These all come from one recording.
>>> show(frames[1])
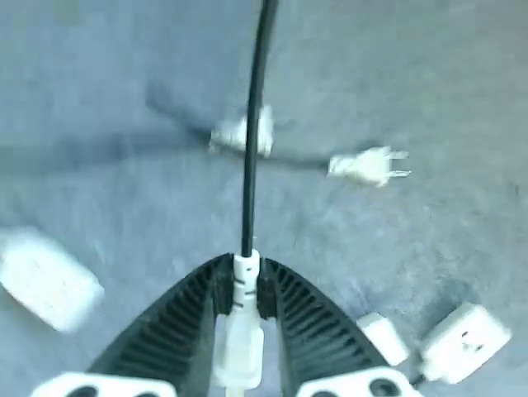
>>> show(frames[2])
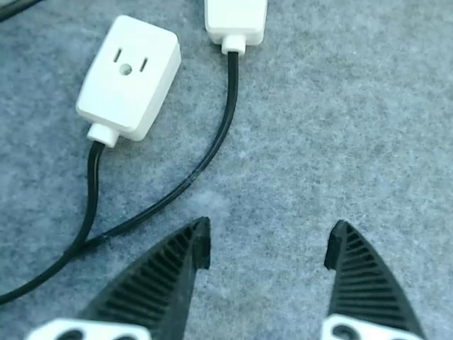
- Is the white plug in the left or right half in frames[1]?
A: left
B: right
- B
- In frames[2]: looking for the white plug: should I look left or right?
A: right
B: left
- B
